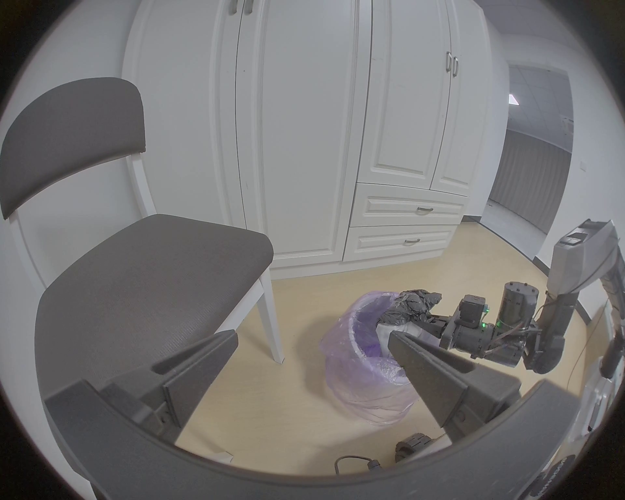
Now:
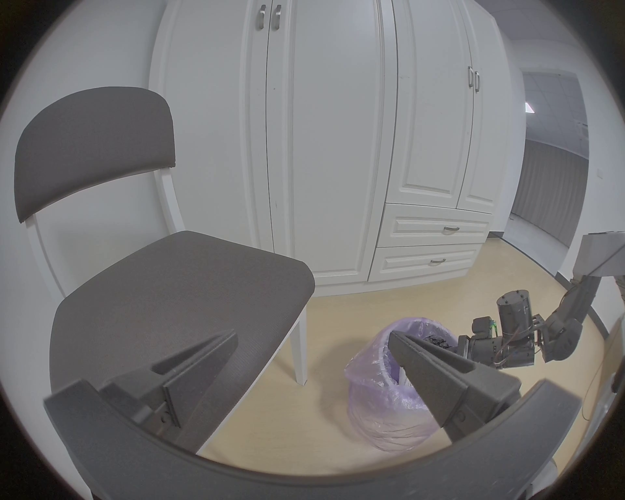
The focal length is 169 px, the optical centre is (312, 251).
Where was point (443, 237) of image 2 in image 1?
[417, 217]
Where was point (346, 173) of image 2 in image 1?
[316, 153]
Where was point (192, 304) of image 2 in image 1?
[157, 275]
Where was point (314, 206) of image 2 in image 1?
[285, 186]
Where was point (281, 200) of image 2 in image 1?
[252, 180]
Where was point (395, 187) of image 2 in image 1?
[367, 167]
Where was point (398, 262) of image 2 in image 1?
[372, 242]
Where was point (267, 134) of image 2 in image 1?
[236, 115]
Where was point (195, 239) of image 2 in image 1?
[165, 221]
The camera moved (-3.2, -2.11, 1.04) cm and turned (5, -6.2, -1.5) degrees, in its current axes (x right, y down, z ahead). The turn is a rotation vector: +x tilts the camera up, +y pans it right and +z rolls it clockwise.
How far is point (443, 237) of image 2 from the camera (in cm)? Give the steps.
Match in image 1: (417, 217)
Lens distortion: too large to triangulate
Depth by eye ~ 67.7 cm
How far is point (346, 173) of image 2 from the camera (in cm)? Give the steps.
Match in image 1: (316, 153)
Lens distortion: too large to triangulate
Depth by eye ~ 50.1 cm
